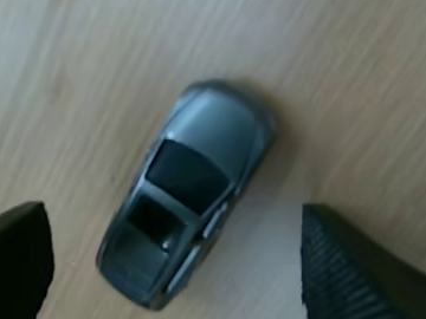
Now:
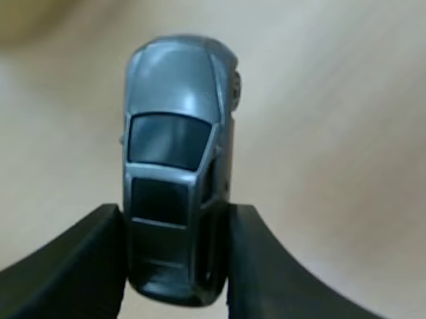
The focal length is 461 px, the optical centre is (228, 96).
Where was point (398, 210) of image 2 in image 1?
[422, 74]
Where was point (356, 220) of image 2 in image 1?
[369, 98]
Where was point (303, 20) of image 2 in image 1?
out of view
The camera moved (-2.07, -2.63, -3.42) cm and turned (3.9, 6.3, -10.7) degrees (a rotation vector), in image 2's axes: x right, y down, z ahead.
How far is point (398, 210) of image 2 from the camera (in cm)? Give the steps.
Match in image 1: (422, 74)
Lens distortion: small
With the camera's turn undone = (422, 74) rotated by (-3.9, -6.3, 10.7) degrees = (363, 136)
Disparity in y = 136 − 210 = -74 px
Pixels from centre = 136 − 96 = 40 px
Depth = (focal length × move down − pixels from centre × move ahead) / disparity = (461 × (-2.63) − 40 × (-3.42)) / (-74) = (-1212.43 − (-136.8)) / (-74) = -1075.63 / (-74) = 14.5 cm
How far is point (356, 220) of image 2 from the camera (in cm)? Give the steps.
Match in image 1: (369, 98)
Lens distortion: small
With the camera's turn undone = (369, 98) rotated by (-3.9, -6.3, 10.7) degrees = (310, 150)
Disparity in y = 150 − 220 = -70 px
Pixels from centre = 150 − 96 = 54 px
Depth = (focal length × move down − pixels from centre × move ahead) / disparity = (461 × (-2.63) − 54 × (-3.42)) / (-70) = (-1212.43 − (-184.68)) / (-70) = -1027.75 / (-70) = 14.7 cm
